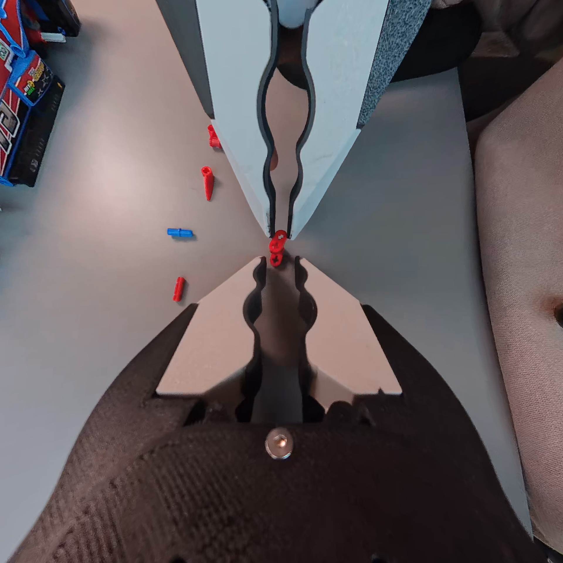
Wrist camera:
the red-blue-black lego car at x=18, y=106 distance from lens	17 cm
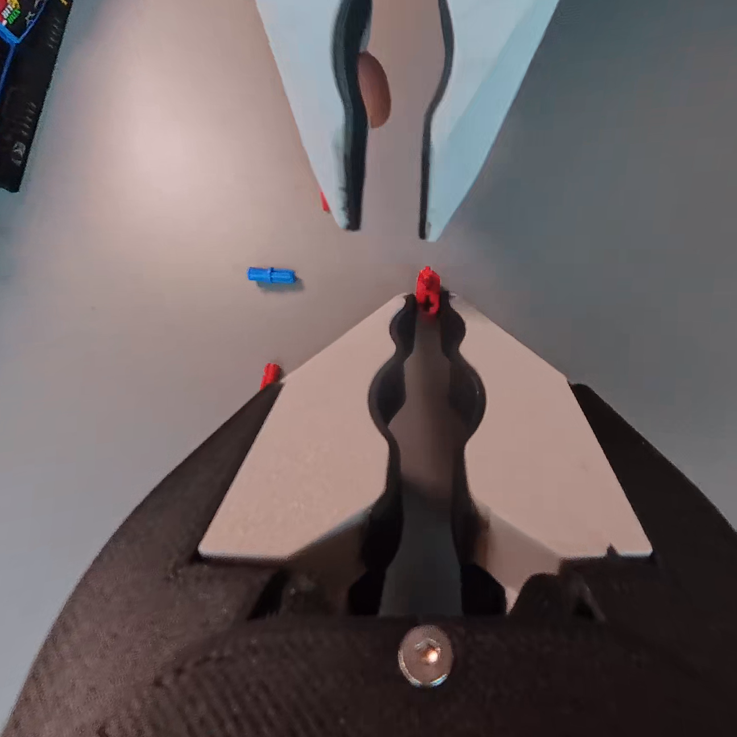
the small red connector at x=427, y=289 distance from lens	15 cm
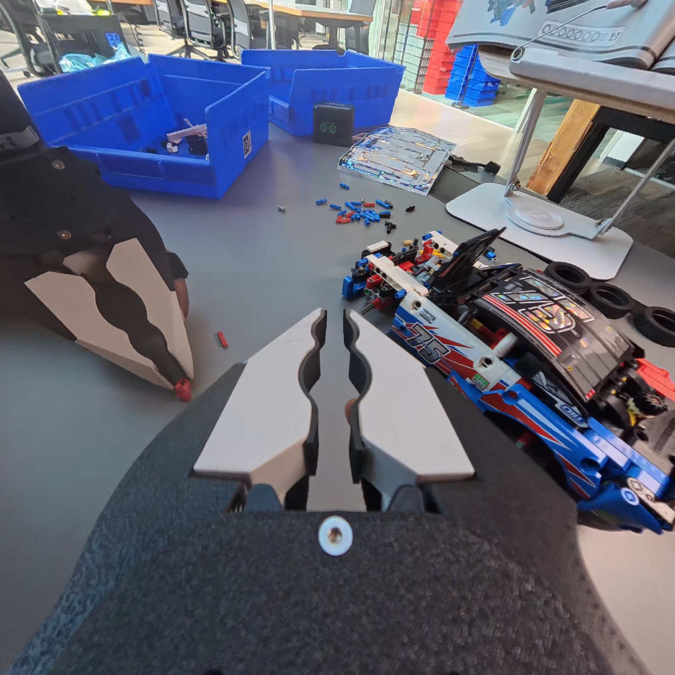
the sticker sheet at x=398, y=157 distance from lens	49 cm
